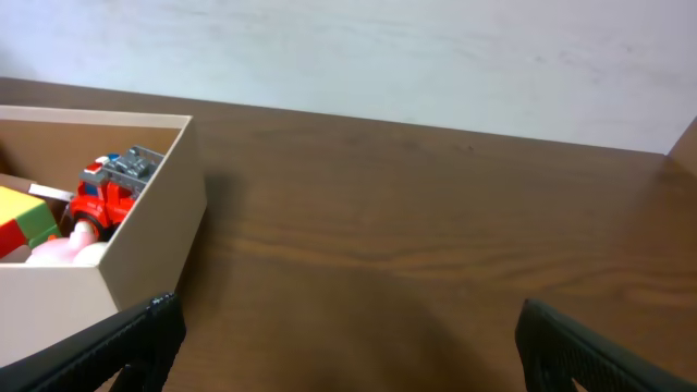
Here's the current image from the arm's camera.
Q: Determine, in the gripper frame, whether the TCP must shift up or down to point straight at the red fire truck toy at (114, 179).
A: Down.
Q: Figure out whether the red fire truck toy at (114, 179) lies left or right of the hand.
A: left
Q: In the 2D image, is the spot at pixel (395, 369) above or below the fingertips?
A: Below.
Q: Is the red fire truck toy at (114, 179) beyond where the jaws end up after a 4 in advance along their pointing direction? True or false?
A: True.
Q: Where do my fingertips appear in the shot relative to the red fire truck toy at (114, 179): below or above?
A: Below.
